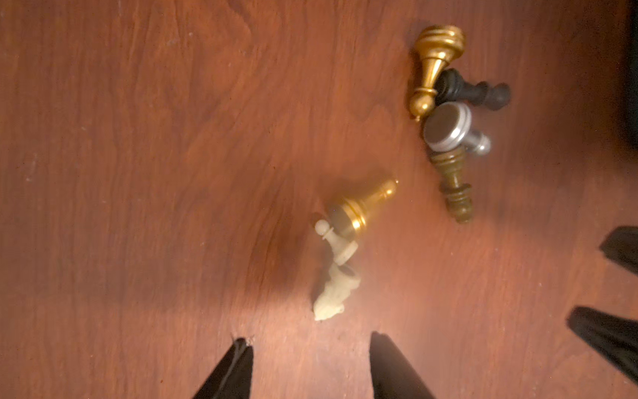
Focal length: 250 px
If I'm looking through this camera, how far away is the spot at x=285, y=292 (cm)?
14.4
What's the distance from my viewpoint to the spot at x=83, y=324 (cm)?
12.6
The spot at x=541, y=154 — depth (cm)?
17.0
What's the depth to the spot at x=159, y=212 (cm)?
13.0
